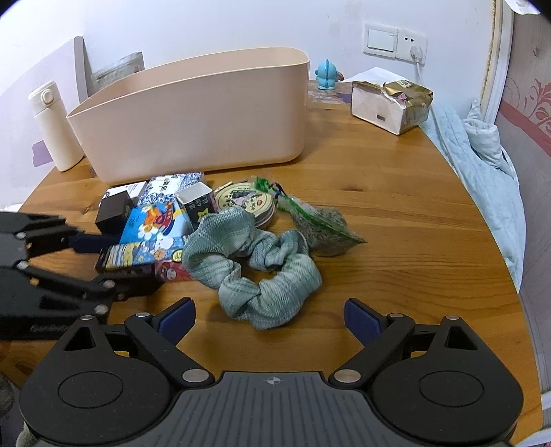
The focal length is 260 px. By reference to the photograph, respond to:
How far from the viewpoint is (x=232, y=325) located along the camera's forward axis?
0.168 meters

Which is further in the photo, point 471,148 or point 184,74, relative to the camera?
point 471,148

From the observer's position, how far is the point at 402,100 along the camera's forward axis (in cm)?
30.3

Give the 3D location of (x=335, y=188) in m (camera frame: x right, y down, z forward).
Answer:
(0.063, -0.055, 0.257)

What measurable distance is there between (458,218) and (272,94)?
0.747 feet

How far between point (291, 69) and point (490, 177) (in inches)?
16.76

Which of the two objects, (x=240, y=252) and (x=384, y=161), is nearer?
(x=240, y=252)

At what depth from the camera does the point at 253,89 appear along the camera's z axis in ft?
0.675

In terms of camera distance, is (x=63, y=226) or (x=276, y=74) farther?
(x=276, y=74)

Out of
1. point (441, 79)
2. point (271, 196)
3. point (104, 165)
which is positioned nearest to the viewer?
point (271, 196)

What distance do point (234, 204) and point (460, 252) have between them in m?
0.212

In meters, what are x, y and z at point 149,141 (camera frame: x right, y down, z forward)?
(-0.132, -0.107, 0.237)

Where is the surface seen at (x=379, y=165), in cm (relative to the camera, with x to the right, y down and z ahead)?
(12.7, -9.2, 28.4)

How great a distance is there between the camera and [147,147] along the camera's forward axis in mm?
243

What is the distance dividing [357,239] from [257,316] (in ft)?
0.293

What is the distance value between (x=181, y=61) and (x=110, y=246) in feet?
1.072

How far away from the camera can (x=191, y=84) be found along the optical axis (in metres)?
0.192

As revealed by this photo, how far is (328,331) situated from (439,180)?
0.241 meters

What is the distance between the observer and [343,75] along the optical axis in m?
0.492

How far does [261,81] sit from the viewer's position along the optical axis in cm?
20.0

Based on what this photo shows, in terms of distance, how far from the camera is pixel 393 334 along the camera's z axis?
0.249 ft

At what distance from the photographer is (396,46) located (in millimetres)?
448

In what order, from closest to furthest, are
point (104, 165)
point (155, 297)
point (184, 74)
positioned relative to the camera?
1. point (155, 297)
2. point (104, 165)
3. point (184, 74)
